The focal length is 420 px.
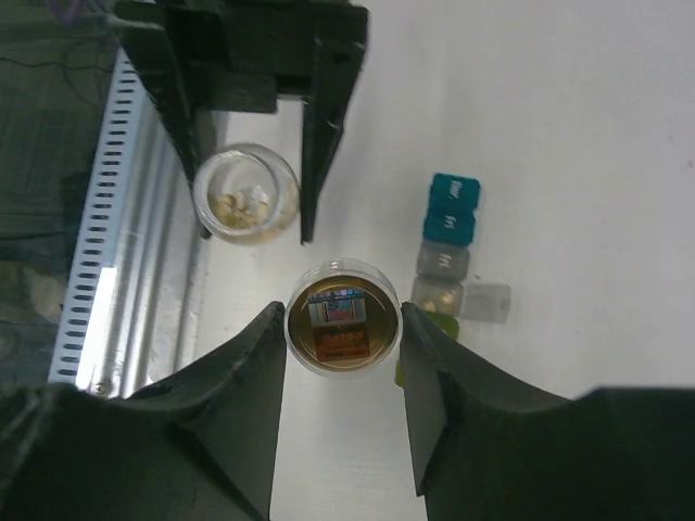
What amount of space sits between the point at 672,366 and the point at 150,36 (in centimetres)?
40.3

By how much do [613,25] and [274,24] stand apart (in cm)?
36.9

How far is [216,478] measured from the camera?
0.224ft

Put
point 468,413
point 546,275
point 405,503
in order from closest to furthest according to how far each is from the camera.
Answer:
point 468,413, point 405,503, point 546,275

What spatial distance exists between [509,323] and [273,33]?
0.271 meters

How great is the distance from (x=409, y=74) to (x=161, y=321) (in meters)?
0.317

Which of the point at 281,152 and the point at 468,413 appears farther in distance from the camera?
the point at 281,152

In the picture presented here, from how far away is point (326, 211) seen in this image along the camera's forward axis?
0.371 meters

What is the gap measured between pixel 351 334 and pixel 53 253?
0.937 metres

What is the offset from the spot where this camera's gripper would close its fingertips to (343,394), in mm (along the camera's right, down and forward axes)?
(-3, 87, 188)

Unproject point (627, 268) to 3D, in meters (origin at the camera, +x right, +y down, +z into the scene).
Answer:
(0.227, 0.004, 0.342)

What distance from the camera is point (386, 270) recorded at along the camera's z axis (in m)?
0.356

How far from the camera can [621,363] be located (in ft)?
1.075

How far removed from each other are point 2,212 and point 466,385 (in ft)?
3.611

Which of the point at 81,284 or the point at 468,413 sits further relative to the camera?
the point at 81,284

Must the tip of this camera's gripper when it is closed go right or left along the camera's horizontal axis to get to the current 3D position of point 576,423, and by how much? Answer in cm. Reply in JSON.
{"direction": "right", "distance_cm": 2.4}

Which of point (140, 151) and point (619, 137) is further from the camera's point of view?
point (140, 151)

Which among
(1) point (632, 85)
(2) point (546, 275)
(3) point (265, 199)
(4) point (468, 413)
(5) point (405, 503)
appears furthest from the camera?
(1) point (632, 85)

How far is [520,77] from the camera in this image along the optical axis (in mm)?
384

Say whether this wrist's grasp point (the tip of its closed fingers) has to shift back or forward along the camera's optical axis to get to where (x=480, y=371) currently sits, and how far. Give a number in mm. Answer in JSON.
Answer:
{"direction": "back", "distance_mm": 62}

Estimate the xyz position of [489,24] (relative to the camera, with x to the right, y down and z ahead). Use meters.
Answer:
(0.133, -0.227, 0.398)

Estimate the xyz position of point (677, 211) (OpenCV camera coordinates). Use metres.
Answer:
(0.274, -0.044, 0.349)

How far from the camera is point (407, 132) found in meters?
0.380

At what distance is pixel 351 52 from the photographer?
6.74 inches

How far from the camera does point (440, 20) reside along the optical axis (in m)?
0.403

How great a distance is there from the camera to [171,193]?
0.388 m

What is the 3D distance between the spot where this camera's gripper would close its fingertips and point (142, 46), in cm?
13.1
